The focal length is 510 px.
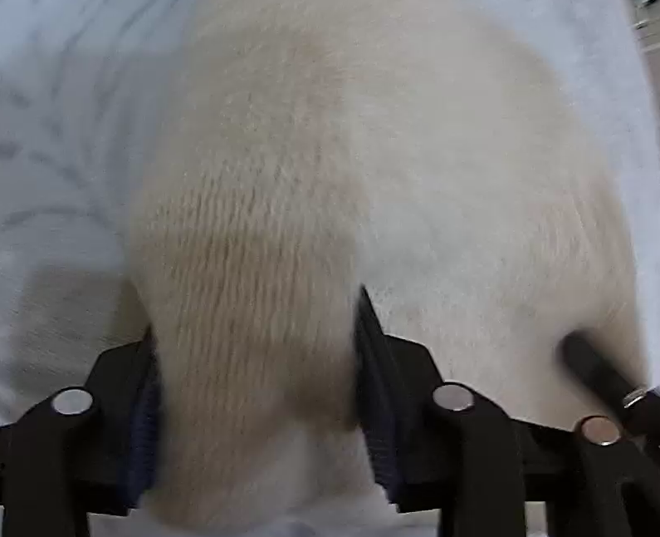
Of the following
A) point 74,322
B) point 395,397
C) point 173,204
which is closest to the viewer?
point 395,397

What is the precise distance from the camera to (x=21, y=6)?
122mm

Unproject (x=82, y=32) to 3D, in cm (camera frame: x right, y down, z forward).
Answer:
(-7.9, -7.4, 13.8)

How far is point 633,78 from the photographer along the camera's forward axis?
93.0cm

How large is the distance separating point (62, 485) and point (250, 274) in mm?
59

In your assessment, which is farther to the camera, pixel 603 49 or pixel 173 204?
pixel 603 49

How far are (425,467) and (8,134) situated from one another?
0.441ft

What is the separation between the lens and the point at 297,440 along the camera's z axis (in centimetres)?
11.3

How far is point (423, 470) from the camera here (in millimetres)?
76

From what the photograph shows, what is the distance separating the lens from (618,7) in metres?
1.05

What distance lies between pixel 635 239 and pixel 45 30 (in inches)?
30.64

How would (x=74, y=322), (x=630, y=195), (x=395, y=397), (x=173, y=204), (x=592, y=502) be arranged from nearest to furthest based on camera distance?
1. (x=592, y=502)
2. (x=395, y=397)
3. (x=173, y=204)
4. (x=74, y=322)
5. (x=630, y=195)

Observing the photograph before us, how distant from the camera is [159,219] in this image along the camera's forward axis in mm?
109

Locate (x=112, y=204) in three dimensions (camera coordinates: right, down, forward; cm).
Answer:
(-6.6, -1.8, 14.6)

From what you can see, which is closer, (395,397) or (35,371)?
(395,397)

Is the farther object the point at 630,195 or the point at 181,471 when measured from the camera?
the point at 630,195

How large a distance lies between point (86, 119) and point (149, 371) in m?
0.09

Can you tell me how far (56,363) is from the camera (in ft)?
0.43

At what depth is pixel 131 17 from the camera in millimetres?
151

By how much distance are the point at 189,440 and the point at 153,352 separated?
21 mm

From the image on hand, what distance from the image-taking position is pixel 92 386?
86 millimetres

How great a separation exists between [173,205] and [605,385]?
0.18m

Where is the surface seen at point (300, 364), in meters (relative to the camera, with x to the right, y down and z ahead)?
(-0.006, 0.021, 0.109)
